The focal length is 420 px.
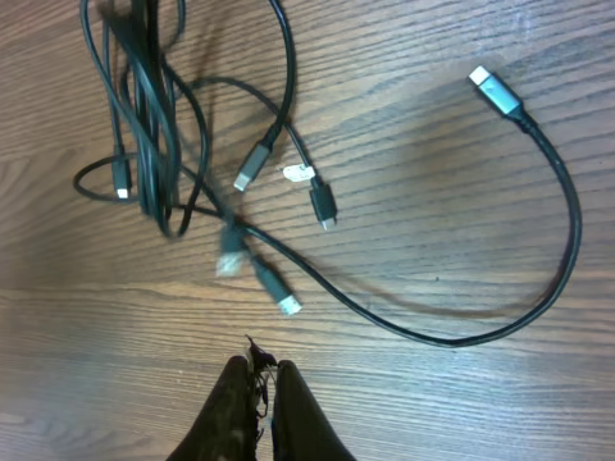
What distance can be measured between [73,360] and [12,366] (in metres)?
0.11

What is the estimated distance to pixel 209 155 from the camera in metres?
0.29

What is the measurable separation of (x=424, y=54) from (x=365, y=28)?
0.04 metres

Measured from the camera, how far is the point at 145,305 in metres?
0.35

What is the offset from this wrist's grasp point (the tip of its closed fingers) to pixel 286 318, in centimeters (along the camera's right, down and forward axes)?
(-0.8, 3.0, 21.1)

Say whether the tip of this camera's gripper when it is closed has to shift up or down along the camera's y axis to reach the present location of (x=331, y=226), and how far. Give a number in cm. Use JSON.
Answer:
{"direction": "up", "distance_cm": 3.7}

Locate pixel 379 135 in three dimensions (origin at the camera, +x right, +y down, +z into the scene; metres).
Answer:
(0.042, -0.056, 0.249)

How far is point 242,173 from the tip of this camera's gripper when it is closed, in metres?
0.19

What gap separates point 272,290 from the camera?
295mm

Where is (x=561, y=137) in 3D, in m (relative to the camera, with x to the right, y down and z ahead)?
(0.129, -0.048, 0.223)

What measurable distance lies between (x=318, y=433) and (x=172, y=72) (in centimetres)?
27.0

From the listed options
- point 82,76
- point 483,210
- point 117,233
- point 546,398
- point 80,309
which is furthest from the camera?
point 80,309

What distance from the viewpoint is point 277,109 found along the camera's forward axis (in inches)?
10.28

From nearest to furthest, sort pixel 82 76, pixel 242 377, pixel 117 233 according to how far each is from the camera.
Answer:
pixel 242 377 → pixel 82 76 → pixel 117 233

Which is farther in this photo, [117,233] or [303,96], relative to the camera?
[117,233]

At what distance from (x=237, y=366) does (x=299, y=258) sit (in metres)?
0.20

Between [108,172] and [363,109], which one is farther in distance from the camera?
[108,172]

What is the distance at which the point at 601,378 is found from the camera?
0.25 metres

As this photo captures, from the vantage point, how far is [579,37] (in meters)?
0.21

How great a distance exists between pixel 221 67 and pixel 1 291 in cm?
34.0

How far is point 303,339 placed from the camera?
30.7 centimetres

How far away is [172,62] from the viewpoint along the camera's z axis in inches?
10.79

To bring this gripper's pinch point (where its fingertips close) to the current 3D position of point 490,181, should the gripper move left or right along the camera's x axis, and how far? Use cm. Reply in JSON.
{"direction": "right", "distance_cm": 10.9}

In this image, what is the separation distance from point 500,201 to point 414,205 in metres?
0.05

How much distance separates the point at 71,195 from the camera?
0.34m

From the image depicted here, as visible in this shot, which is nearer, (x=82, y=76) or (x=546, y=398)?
(x=546, y=398)

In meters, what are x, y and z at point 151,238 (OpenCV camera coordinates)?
(-0.125, 0.007, 0.323)
